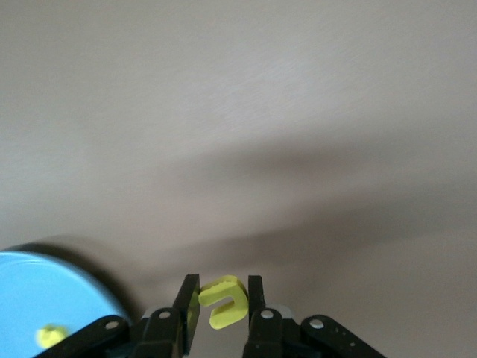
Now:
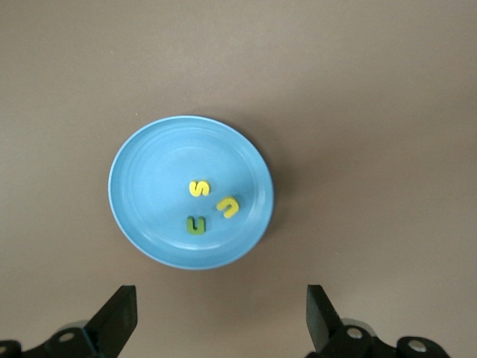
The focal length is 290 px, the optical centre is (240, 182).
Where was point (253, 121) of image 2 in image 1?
[129, 264]
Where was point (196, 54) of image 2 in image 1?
[59, 171]
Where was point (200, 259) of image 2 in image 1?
out of view
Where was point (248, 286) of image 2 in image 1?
out of view
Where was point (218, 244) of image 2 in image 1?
out of view
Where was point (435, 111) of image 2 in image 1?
[385, 292]
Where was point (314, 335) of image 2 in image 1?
on the gripper
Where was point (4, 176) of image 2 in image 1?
out of view
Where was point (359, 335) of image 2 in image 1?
on the gripper
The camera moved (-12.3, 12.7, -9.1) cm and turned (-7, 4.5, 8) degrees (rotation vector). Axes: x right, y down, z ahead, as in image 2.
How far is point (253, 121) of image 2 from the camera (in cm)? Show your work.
Same point in image 1: (129, 264)
Lens distortion: small
With the camera's turn undone = (129, 264) rotated by (7, -4.5, -8) degrees = (116, 245)
Parallax in x = 116 - 253 = -137 px
Pixels from centre = 116 - 240 = -124 px
Depth = (focal length · move right - pixels from centre · move ahead) / parallax = (290 · (-12.3) - (-124) · (-9.1)) / (-137) = (-3567 - 1128.4) / (-137) = -4695.4 / (-137) = 34.3 cm
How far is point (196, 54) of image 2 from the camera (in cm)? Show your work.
Same point in image 1: (59, 171)
Lens distortion: small
With the camera's turn undone = (59, 171) rotated by (7, -4.5, -8) degrees = (22, 162)
Parallax in x = 22 - 196 = -174 px
Pixels from centre = 22 - 240 = -218 px
Depth = (focal length · move right - pixels from centre · move ahead) / parallax = (290 · (-12.3) - (-218) · (-9.1)) / (-174) = (-3567 - 1983.8) / (-174) = -5550.8 / (-174) = 31.9 cm
